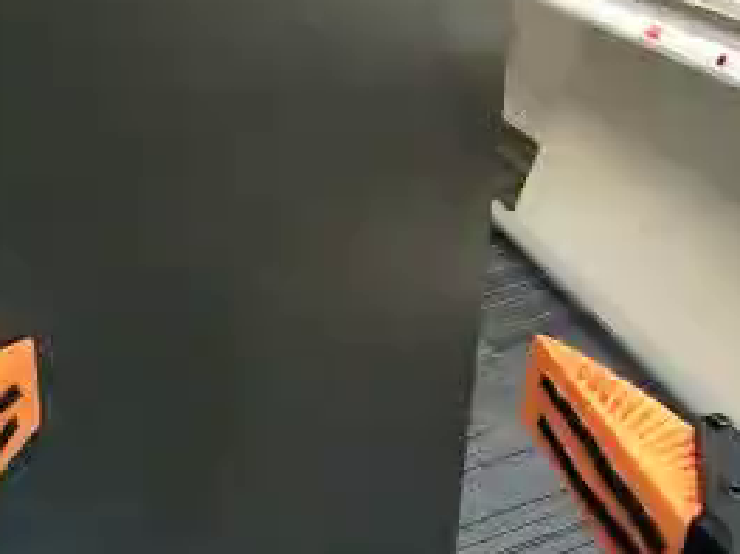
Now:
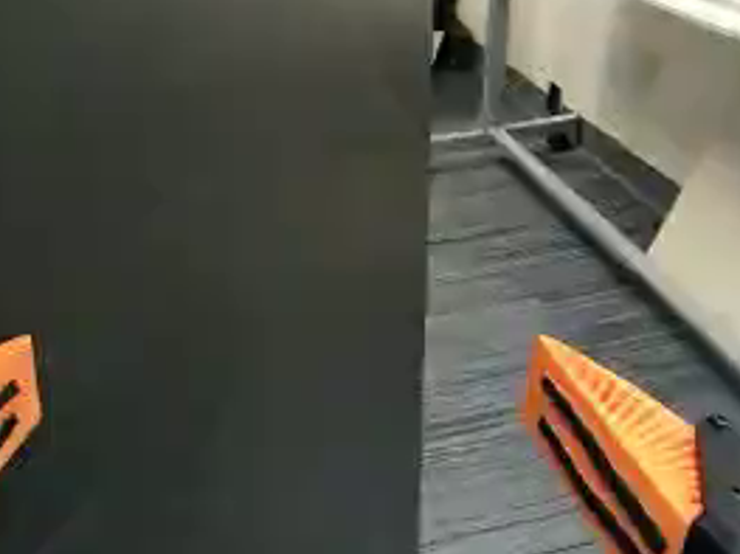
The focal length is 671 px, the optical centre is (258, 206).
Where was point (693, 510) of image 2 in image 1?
on the gripper
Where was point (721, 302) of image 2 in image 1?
[573, 249]
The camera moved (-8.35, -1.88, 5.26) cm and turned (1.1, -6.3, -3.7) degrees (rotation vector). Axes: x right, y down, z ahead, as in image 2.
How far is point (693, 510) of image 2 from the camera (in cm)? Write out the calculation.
Same point in image 1: it moves with the camera, so can't triangulate
Estimated depth ~ 11.5 cm
